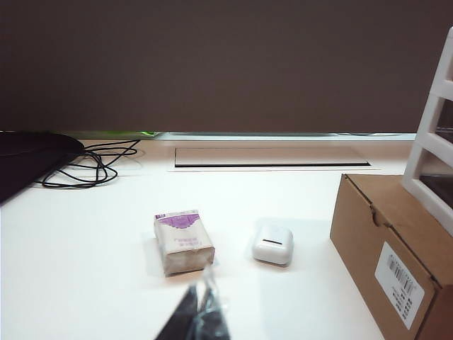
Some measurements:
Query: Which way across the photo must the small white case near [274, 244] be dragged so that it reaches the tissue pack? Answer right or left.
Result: Left
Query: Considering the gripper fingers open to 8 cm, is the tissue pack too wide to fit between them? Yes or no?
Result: No
